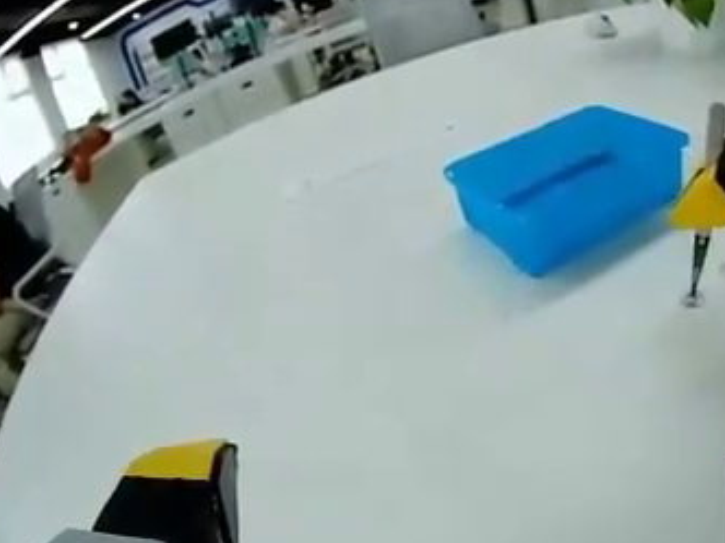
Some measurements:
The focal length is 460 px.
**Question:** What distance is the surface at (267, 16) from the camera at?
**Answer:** 474.9cm

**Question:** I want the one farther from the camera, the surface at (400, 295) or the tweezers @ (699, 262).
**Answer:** the surface at (400, 295)

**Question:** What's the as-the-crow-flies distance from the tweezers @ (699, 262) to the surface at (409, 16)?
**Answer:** 164.7cm

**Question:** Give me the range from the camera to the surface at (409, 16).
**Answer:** 155.0cm

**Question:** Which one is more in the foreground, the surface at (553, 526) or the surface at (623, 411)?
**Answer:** the surface at (553, 526)

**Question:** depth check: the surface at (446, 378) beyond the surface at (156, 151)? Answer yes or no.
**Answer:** no

